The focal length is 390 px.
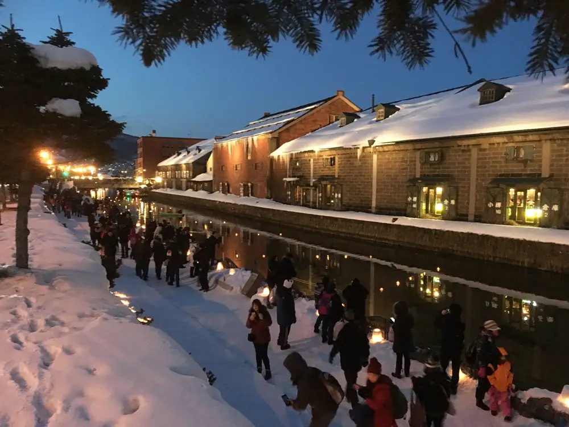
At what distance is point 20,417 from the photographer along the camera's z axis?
143 inches

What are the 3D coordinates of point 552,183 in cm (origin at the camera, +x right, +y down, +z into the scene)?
(1185, -132, 1730)

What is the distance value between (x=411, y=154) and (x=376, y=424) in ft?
70.4

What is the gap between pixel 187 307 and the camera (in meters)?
9.59

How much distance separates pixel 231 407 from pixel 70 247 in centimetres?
1056

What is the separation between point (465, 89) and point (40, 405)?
93.6 feet

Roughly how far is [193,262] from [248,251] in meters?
7.40

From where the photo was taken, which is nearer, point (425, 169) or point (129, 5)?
point (129, 5)

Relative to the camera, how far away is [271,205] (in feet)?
112

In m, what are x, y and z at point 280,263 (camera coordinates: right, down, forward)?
(-0.09, 1.18, 9.14)

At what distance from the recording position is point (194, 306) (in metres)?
9.70

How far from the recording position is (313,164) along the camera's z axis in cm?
3166

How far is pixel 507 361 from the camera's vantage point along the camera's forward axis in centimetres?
498

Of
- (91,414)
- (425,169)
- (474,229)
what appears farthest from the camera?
(425,169)

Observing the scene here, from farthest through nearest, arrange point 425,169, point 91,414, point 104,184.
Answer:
1. point 104,184
2. point 425,169
3. point 91,414

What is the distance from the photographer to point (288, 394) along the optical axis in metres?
5.86

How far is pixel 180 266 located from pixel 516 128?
16031mm

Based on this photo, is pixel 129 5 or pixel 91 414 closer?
pixel 129 5

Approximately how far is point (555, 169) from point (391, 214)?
9131mm

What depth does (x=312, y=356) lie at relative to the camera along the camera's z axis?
716 centimetres

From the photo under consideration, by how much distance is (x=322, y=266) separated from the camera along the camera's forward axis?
55.5ft

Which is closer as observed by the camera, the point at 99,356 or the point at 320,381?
the point at 320,381

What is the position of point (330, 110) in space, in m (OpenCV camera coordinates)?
(4.65, -10.43, 39.69)
